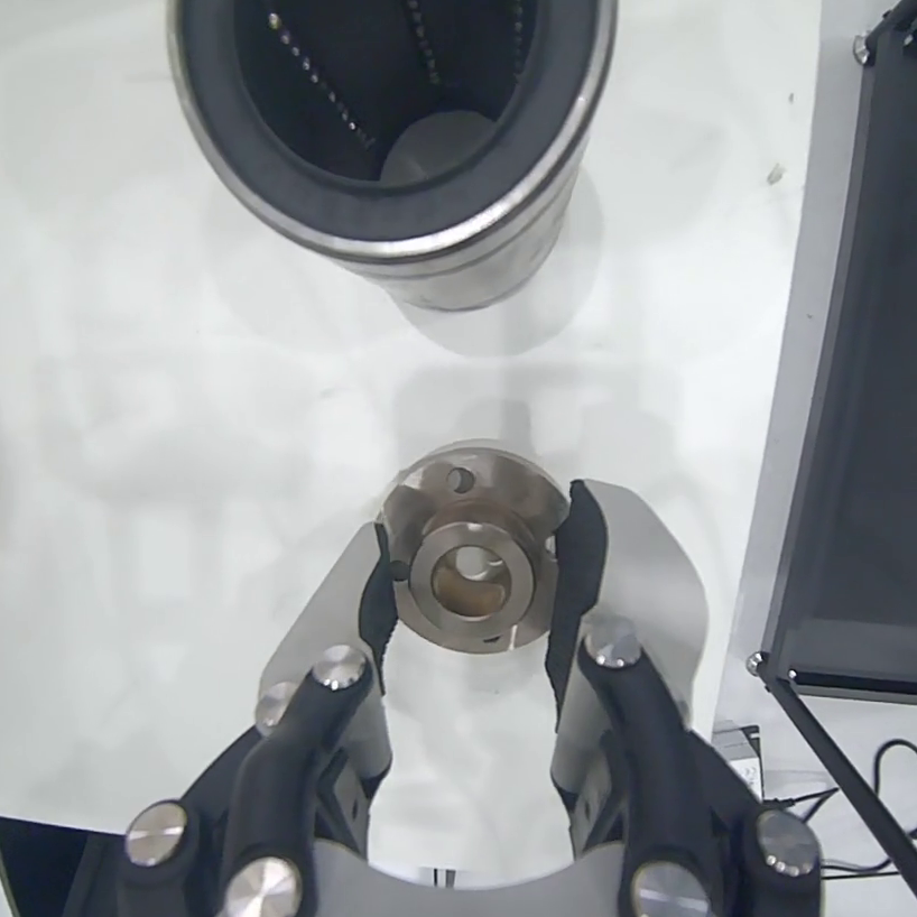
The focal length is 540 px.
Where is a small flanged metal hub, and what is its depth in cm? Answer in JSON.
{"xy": [473, 566], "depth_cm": 11.9}
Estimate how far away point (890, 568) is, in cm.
69.5
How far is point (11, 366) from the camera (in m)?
0.144
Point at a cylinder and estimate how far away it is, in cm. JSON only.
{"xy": [397, 131], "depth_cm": 11.6}
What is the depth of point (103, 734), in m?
0.181
